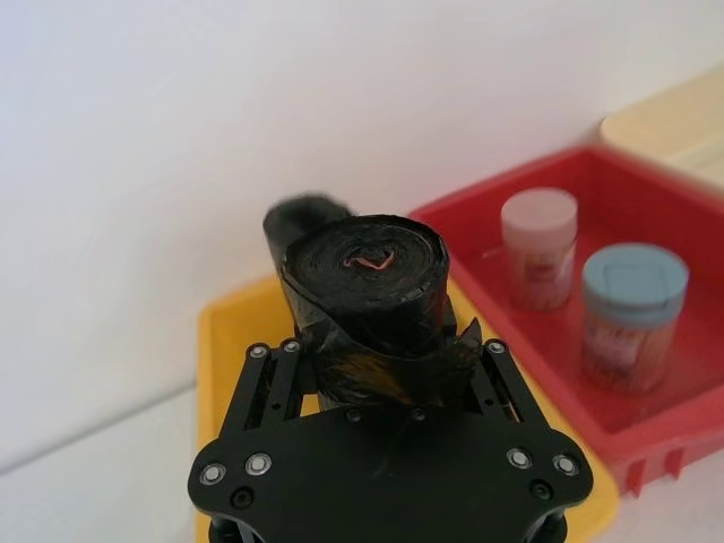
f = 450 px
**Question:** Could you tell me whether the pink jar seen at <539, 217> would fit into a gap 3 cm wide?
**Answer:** No

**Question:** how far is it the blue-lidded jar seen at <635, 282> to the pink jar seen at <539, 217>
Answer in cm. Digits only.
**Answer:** 8.6

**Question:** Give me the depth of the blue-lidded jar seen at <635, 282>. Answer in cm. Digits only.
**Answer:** 24.1

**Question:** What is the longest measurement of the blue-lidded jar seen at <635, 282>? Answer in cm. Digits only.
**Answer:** 9.2

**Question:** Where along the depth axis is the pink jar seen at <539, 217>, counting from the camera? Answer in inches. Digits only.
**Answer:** 12.2

